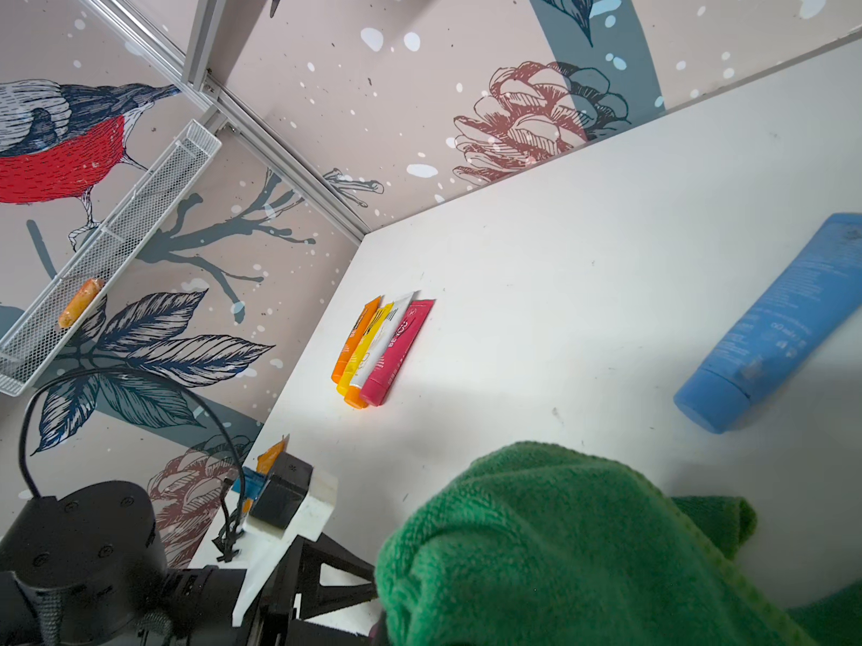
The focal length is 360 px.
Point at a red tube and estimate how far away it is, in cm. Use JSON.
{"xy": [376, 388], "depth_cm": 44.7}
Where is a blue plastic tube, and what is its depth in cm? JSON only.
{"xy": [839, 270], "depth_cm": 19.6}
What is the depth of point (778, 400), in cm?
19.9
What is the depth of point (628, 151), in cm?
38.0
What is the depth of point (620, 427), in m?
0.25
